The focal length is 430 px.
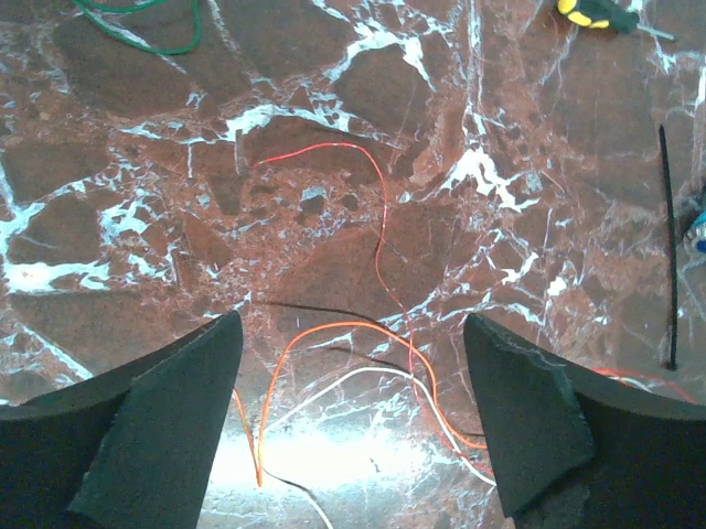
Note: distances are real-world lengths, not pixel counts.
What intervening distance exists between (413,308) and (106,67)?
0.25 meters

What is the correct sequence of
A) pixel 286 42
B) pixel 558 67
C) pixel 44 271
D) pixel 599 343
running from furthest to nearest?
pixel 599 343 → pixel 558 67 → pixel 286 42 → pixel 44 271

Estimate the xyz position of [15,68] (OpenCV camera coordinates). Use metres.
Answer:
(-0.182, -0.106, 0.230)

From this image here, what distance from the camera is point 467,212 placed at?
1.108 feet

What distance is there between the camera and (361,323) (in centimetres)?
31.1

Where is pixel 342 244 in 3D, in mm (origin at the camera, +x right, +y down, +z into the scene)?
(-8, -15, 303)

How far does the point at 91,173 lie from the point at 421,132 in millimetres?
219

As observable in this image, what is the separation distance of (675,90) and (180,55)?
0.45 metres

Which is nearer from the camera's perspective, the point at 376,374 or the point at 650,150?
the point at 376,374

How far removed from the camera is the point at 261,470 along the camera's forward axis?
0.29 meters

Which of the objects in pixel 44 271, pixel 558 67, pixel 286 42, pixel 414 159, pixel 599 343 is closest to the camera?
pixel 44 271

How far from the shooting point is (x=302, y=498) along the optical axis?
0.30 metres

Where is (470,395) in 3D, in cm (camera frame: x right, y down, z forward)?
(9.4, 10.5, 35.0)

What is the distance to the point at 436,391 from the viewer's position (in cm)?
33.8

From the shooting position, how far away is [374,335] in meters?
0.32

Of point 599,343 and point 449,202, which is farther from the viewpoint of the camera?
point 599,343

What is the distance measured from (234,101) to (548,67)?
0.858 ft

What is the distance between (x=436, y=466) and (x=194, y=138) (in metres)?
0.30

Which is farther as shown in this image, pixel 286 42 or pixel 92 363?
pixel 286 42

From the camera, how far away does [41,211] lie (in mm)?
238

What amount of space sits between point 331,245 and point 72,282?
15.8 cm

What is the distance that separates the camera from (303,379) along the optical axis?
0.30 metres

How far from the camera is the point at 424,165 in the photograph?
1.055 ft
